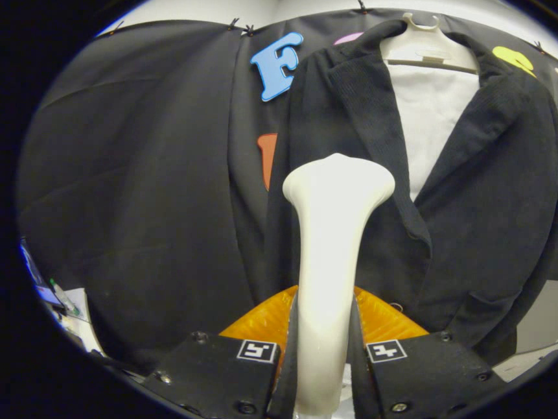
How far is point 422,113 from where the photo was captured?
0.162 metres

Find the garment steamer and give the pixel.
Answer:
(329, 253)

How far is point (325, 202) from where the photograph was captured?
0.432 feet

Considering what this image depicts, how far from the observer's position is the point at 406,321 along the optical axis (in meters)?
0.075

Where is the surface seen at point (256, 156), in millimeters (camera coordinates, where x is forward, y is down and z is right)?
(810, -238, -95)

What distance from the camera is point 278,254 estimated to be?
331 mm

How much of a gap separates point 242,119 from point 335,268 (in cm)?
84.4

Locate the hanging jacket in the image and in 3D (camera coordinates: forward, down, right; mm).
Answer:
(490, 215), at (128, 9, 209)

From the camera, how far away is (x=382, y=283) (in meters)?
0.206

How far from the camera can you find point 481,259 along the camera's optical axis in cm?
13.5

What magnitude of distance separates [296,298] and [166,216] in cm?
74.2

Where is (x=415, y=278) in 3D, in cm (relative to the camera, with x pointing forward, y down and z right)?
(18.3, 9.1, 14.6)

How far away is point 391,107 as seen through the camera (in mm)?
175

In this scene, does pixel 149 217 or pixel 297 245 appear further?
pixel 149 217

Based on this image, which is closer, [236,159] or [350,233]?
[350,233]

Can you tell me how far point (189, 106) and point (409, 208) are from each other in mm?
810

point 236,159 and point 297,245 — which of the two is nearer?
point 297,245

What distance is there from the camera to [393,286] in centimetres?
19.9

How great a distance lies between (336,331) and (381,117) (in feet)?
0.718

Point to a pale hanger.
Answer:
(425, 43)
